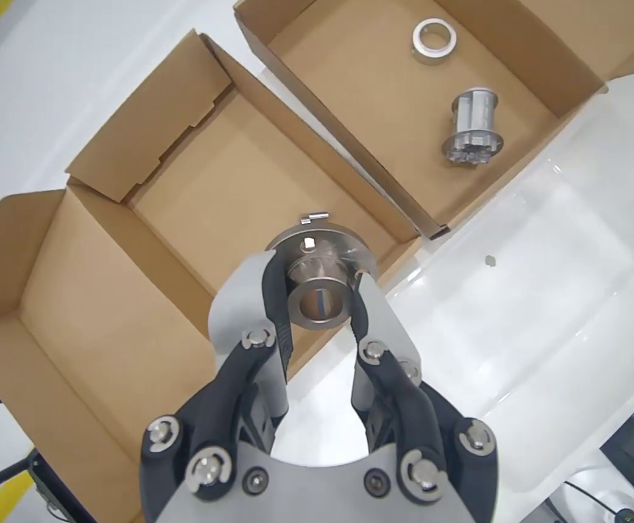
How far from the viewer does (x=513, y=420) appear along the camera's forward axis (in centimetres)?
31.4

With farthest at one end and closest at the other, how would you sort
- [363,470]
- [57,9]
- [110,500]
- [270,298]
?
1. [57,9]
2. [110,500]
3. [270,298]
4. [363,470]

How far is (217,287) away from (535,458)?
0.42 metres

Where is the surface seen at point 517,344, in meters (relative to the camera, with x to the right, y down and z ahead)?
(0.222, 0.091, 0.319)

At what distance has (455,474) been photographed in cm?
6.4

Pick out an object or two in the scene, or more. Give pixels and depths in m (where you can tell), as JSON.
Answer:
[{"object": "flanged metal hub", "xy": [337, 242], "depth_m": 0.139}, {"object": "splined sleeve", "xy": [474, 130], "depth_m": 0.289}, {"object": "ring", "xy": [435, 42]}]

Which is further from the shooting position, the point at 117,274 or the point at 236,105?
the point at 236,105

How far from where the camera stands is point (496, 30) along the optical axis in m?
0.32

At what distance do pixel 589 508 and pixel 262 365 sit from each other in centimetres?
82.3

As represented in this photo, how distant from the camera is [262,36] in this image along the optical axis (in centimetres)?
35.1

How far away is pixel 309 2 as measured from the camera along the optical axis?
352mm

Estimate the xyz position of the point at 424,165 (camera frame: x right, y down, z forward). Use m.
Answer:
(0.121, -0.109, 0.341)

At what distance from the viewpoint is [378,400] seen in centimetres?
8.3

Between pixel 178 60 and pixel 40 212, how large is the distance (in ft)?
0.72

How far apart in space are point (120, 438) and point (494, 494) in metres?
0.42

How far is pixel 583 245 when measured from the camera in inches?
12.62

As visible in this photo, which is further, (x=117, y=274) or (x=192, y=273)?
(x=192, y=273)

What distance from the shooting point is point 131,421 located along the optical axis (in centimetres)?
31.7
